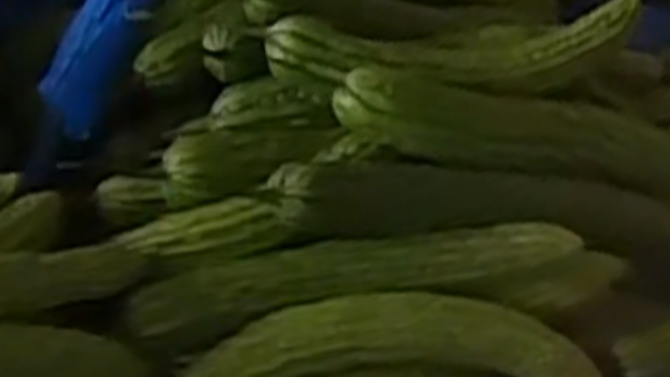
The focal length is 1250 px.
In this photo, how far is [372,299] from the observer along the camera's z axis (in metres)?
0.709

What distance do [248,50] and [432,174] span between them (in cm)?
14.8

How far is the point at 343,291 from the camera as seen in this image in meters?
0.713

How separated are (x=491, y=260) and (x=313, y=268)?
103 mm

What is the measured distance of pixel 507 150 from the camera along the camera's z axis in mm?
753

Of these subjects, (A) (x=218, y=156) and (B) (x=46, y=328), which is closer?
(B) (x=46, y=328)

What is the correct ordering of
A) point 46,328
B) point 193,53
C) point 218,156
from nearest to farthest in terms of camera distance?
point 46,328
point 218,156
point 193,53

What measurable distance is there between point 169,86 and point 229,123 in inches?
3.14

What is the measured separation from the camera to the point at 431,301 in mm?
708

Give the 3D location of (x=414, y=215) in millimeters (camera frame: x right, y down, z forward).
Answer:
(46, 15, 717)

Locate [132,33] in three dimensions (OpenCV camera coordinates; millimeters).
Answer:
(-131, -101, 816)

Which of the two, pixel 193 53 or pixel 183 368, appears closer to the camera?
pixel 183 368

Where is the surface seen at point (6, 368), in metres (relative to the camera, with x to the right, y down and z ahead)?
(-0.173, 0.095, 0.660)

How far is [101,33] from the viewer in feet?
2.709

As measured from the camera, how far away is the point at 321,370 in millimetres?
699

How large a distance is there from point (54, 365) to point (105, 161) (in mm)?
249

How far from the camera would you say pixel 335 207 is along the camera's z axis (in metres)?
0.696

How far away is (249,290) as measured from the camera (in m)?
0.719

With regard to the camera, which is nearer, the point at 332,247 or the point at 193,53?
the point at 332,247

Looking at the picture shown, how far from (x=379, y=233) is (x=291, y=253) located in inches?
2.13

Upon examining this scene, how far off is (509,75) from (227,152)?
183mm

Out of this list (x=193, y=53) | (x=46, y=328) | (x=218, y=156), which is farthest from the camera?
(x=193, y=53)

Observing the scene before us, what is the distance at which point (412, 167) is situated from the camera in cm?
72.1
